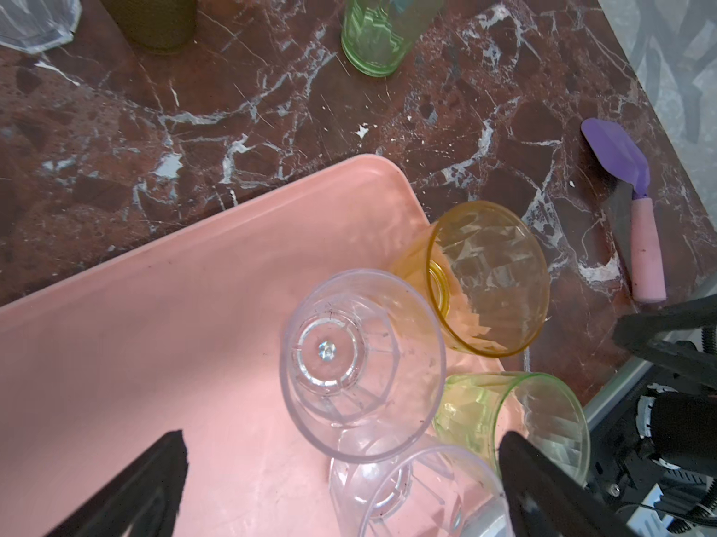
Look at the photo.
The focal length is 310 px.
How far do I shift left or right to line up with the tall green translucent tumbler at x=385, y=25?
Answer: right 3 centimetres
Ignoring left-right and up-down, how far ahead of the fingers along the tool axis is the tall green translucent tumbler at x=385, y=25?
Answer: about 23 centimetres
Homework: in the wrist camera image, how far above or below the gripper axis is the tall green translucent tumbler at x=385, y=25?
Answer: up 14 centimetres
